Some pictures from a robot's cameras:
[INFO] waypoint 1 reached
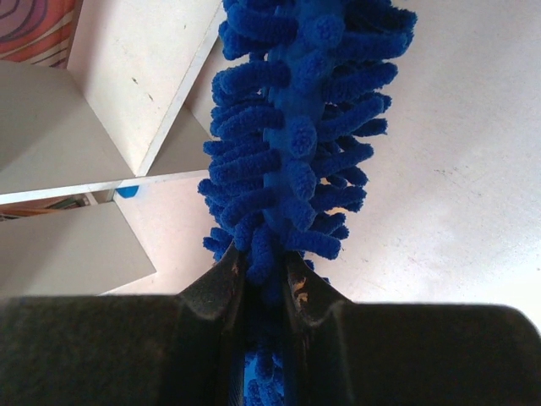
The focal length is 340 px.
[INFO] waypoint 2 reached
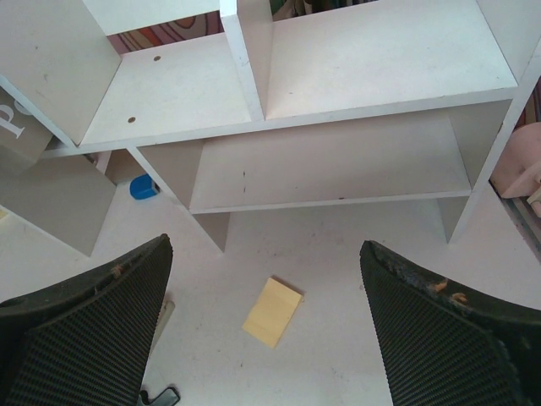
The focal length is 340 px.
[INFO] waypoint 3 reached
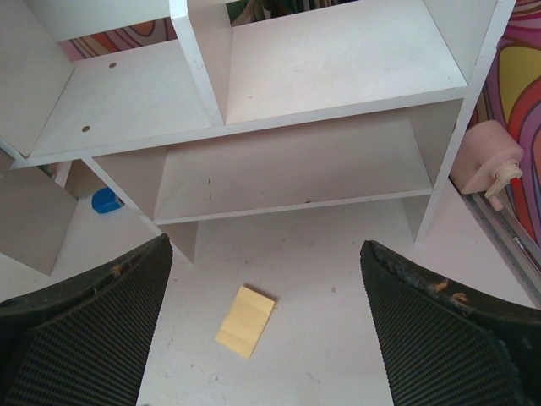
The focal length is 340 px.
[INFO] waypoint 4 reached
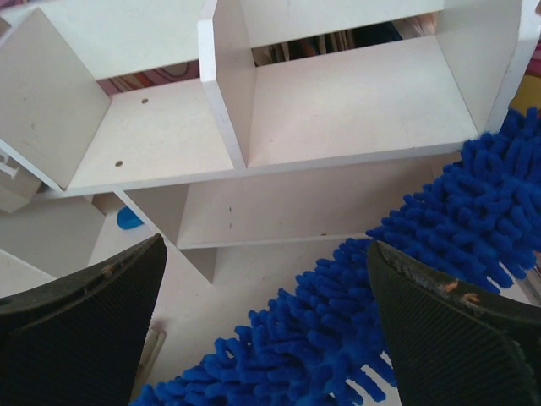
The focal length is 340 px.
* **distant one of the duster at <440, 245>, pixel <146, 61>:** pixel <146, 61>
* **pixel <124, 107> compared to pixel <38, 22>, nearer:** pixel <38, 22>
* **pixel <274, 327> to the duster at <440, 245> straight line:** 11.3 cm
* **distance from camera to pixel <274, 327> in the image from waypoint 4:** 21.1 cm
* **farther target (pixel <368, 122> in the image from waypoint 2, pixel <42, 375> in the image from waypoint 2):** pixel <368, 122> in the image from waypoint 2
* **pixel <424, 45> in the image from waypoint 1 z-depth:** 25.0 cm
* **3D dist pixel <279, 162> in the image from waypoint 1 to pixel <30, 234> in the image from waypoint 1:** 48.2 cm
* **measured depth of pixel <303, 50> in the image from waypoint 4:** 49.4 cm
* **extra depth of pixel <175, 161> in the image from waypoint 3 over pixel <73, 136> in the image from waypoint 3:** 13.6 cm
